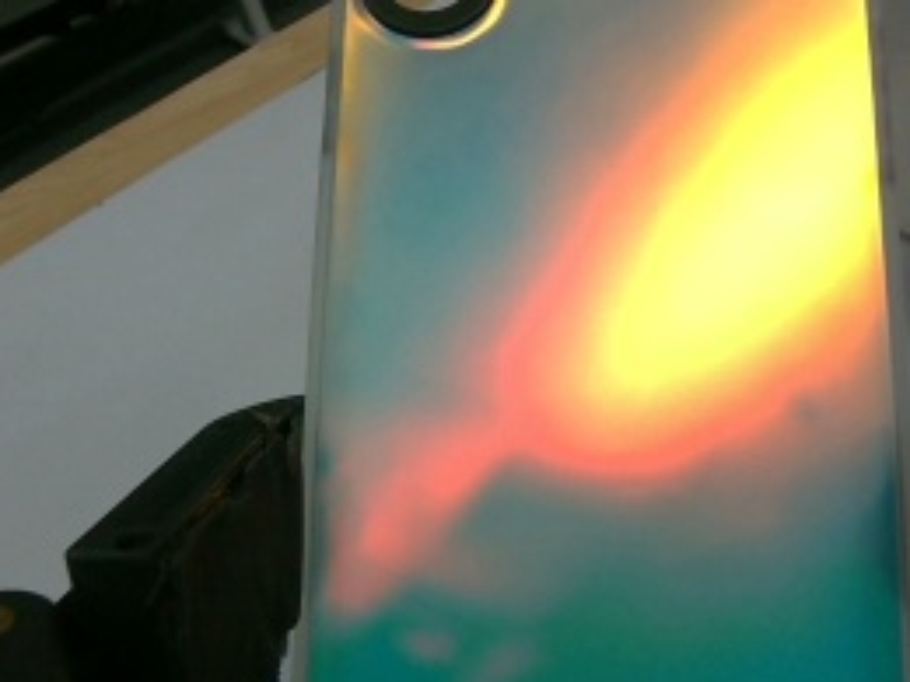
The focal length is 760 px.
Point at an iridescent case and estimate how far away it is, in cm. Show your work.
Location: (610, 641)
Endpoints: (313, 419), (901, 419)
Size in pixels = 901 − 313 = 588 px
True size ≈ 6.4 cm
Depth = focal length × true size ÷ size in pixels = 760 × 6.4 ÷ 588 = 8.3 cm
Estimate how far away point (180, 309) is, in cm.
31.4
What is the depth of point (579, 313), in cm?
8.3
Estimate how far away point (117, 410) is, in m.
0.284
